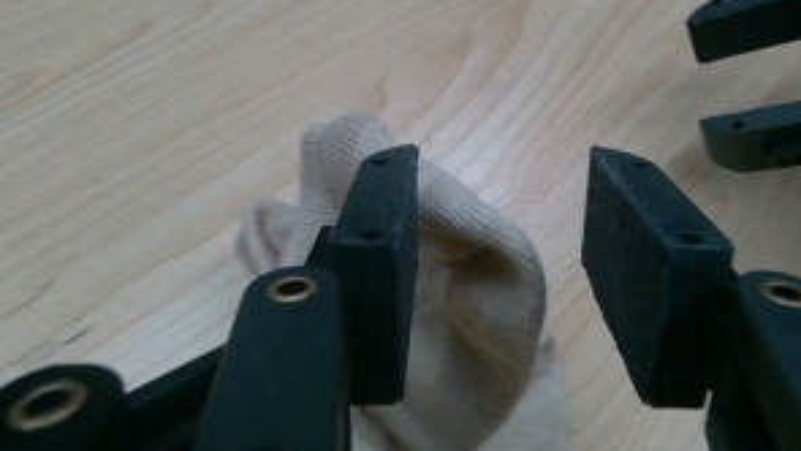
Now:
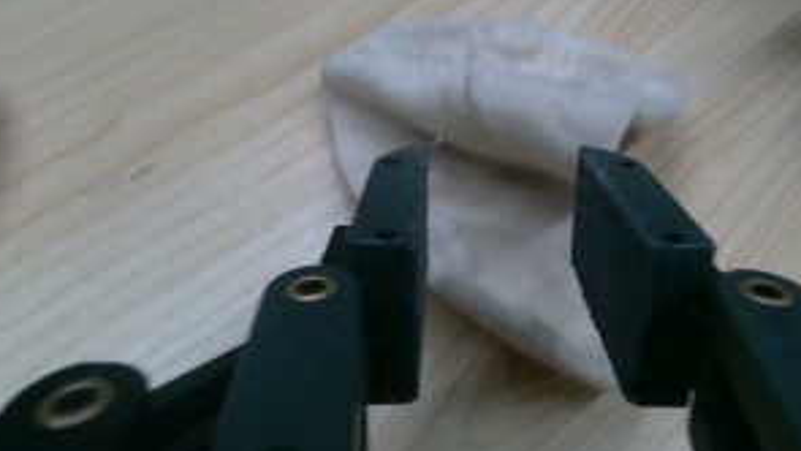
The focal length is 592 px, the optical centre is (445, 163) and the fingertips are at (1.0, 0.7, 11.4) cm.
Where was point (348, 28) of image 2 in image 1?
[281, 173]
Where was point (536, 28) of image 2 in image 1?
[453, 170]
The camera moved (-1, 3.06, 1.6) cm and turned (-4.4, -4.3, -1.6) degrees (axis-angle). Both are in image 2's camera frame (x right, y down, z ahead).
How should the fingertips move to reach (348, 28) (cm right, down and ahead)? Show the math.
Same point in image 1: (281, 173)
Lens distortion: small
Corrected for the turn = (281, 173) rotated by (4.4, 4.3, 1.6) degrees = (328, 124)
Shift in y = 124 - 28 = 96 px
Pixels from centre = 124 - 163 = -39 px
Depth = (focal length * move down - pixels from centre * move ahead) / shift = (592 * 3.06 - (-39) * 1.6) / 96 = (1811.52 - (-62.4)) / 96 = 1873.92 / 96 = 19.5 cm
Right of the camera = (x - centre x) * depth / focal length = (348 - 445) * 19.5 / 592 = -3.2 cm
Down from the camera = (y - centre y) * depth / focal length = (28 - 163) * 19.5 / 592 = -4.4 cm
From the fingertips = (right, down, depth) - fingertips = (-3.2, -4.4, 19.5) - (1.0, 0.7, 11.4) = (-4.2, -5.1, 8.1) cm
Between the fingers? no
